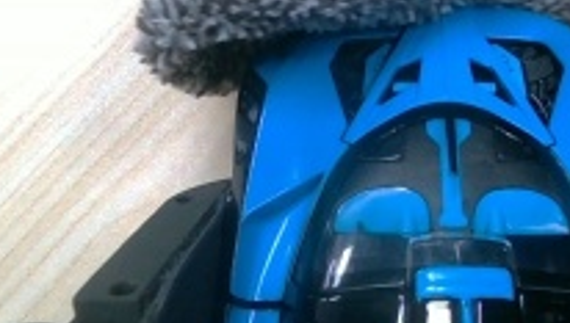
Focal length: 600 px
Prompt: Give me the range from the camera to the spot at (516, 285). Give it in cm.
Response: The spot at (516, 285) sits about 6.5 centimetres away.

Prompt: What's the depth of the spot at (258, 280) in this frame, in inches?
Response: Approximately 3.0 inches.

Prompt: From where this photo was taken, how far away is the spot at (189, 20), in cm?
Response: The depth is 9.7 centimetres.

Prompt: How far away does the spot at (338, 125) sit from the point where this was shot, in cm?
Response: Somewhere near 8.4 centimetres.

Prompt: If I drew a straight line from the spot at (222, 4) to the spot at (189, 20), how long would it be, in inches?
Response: They're about 0.2 inches apart.

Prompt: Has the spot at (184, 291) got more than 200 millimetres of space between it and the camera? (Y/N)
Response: N

